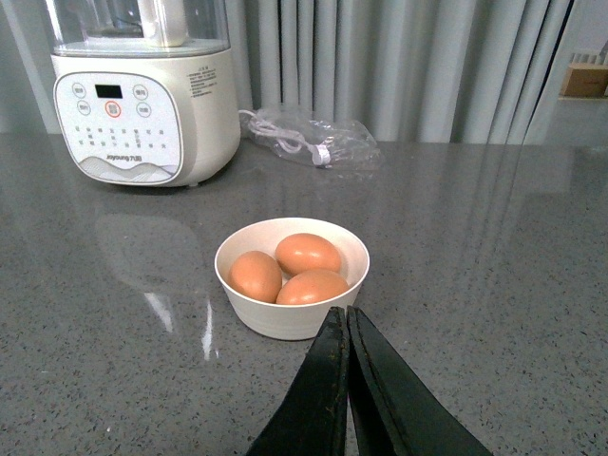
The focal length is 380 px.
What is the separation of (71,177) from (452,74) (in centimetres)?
62.9

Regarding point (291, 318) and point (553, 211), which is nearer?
point (291, 318)

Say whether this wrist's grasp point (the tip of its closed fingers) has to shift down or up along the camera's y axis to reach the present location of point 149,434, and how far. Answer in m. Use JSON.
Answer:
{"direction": "down", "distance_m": 0.094}

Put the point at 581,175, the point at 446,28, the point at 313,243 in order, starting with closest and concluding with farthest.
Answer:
the point at 313,243 < the point at 581,175 < the point at 446,28

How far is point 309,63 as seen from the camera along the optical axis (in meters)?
0.636

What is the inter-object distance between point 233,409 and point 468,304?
206 millimetres

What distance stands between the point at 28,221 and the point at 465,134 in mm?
705

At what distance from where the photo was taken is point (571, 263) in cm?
36.7

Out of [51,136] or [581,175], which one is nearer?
[581,175]

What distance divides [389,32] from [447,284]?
46.7 cm

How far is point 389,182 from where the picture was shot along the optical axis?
538mm

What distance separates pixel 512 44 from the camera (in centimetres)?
60.4

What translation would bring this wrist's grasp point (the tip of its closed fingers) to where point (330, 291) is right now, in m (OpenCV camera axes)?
(0.010, 0.018, 0.164)

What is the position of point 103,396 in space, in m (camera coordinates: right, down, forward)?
(-0.128, 0.104, 0.237)

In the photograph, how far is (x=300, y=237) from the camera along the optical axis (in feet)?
1.058

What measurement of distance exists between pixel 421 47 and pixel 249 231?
1.666ft

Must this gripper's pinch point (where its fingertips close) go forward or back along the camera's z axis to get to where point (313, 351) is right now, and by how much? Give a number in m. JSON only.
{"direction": "back", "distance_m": 0.021}

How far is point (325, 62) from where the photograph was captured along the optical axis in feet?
2.077

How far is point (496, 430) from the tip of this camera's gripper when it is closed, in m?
0.185

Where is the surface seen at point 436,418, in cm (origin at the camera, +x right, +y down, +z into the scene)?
(2.2, 3.1, 6.3)

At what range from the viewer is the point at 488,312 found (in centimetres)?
30.8

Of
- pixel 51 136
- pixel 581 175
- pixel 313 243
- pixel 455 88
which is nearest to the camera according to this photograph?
pixel 313 243

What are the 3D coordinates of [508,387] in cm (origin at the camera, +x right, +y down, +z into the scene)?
(13.4, 10.1, 24.5)

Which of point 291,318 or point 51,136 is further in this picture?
point 51,136

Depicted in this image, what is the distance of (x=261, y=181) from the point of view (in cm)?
53.7

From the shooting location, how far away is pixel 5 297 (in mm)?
318

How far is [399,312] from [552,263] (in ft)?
0.589
